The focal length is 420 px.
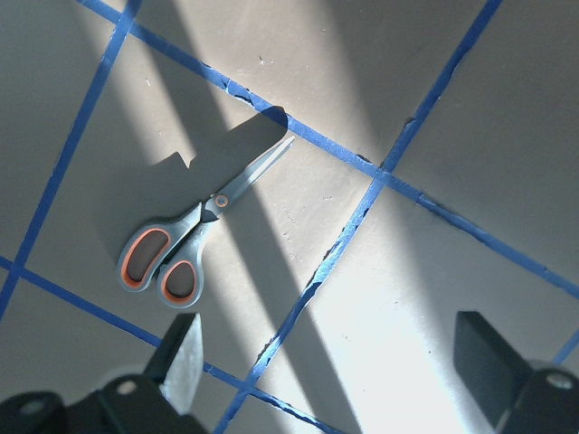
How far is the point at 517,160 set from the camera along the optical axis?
0.35m

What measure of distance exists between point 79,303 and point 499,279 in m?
0.38

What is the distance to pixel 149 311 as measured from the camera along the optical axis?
1.260 ft

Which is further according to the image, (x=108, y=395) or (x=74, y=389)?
(x=74, y=389)

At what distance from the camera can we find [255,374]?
0.40 metres

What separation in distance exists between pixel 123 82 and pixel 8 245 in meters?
0.18

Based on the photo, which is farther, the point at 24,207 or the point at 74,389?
the point at 74,389

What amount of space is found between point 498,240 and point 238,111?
0.25 metres

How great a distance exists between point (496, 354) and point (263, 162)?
0.860ft

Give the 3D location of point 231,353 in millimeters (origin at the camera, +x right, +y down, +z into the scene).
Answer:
(-61, 128, 393)

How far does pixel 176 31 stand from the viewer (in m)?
0.33

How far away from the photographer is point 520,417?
0.296ft

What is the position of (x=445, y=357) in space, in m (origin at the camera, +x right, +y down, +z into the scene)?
(0.138, 0.131, 0.391)

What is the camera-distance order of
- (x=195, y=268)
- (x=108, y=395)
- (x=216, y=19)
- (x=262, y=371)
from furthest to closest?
(x=262, y=371)
(x=195, y=268)
(x=216, y=19)
(x=108, y=395)

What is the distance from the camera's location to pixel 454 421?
40.8cm

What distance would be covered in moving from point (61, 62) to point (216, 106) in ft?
0.42

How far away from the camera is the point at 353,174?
0.35m

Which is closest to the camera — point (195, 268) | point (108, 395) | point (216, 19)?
point (108, 395)

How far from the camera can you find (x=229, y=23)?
326 mm

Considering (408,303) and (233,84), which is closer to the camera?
(233,84)

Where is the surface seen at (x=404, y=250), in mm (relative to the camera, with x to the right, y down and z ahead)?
(94, 29, 367)

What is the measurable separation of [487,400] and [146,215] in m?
0.31

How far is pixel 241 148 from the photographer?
348mm
